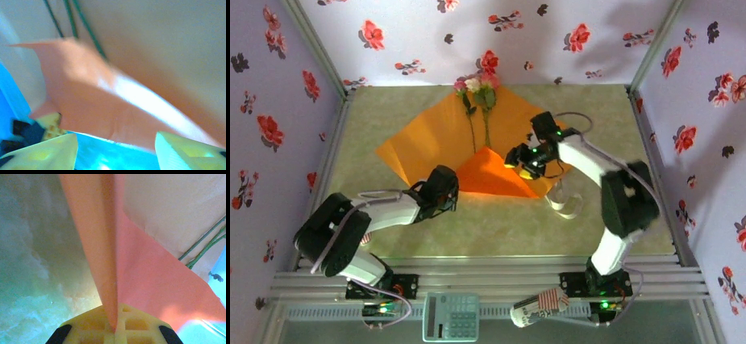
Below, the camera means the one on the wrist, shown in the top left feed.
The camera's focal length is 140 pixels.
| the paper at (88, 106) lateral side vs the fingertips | left |
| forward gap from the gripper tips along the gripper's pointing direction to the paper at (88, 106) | 5.0 inches |
